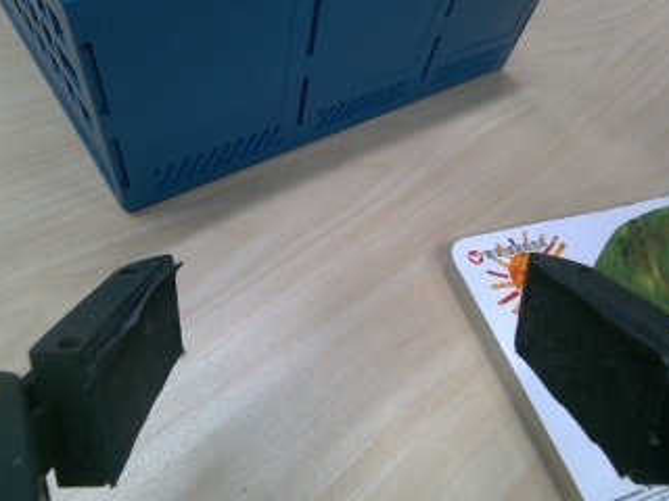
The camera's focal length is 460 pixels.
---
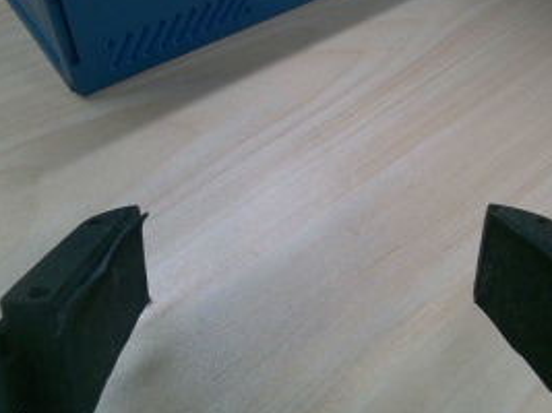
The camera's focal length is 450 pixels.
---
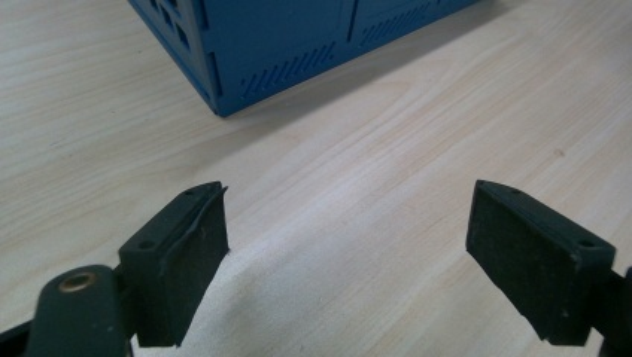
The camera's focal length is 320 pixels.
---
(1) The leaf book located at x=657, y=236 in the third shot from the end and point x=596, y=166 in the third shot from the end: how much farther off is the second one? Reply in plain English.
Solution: The front-to-back separation from the leaf book located at x=657, y=236 in the third shot from the end back to point x=596, y=166 in the third shot from the end is 1.8 in.
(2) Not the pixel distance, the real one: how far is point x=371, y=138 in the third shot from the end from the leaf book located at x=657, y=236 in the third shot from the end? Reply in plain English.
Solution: Going straight from point x=371, y=138 in the third shot from the end to the leaf book located at x=657, y=236 in the third shot from the end covers 5.5 in.
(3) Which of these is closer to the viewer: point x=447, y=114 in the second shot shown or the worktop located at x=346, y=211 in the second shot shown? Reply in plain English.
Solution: Of the worktop located at x=346, y=211 in the second shot shown and point x=447, y=114 in the second shot shown, the one nearer the lens is the worktop located at x=346, y=211 in the second shot shown.
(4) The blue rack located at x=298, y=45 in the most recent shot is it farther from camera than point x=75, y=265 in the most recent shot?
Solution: yep
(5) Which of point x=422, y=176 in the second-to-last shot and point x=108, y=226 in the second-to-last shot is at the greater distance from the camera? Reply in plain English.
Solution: Measured from the camera, the farther of point x=422, y=176 in the second-to-last shot and point x=108, y=226 in the second-to-last shot is point x=422, y=176 in the second-to-last shot.
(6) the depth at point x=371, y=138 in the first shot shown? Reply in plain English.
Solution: Judging by eye, point x=371, y=138 in the first shot shown is 9.4 in from the camera.
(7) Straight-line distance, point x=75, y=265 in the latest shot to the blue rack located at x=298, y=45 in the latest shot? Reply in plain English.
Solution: The vector from point x=75, y=265 in the latest shot to the blue rack located at x=298, y=45 in the latest shot has a length of 5.4 in.
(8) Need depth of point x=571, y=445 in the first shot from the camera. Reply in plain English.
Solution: Point x=571, y=445 in the first shot lies at roughly 6.1 in from the camera.
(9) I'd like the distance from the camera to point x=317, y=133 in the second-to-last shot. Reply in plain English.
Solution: In camera coordinates, point x=317, y=133 in the second-to-last shot has a depth of 6.6 in.
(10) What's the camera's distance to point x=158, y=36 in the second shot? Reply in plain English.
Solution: Point x=158, y=36 in the second shot is at a depth of 6.2 in.
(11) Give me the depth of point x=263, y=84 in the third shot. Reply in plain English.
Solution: Measured from the camera, point x=263, y=84 in the third shot is 6.7 in away.
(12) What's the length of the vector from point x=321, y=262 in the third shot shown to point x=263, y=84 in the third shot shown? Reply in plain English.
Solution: Measured point to point, point x=321, y=262 in the third shot shown and point x=263, y=84 in the third shot shown are 3.8 in apart.
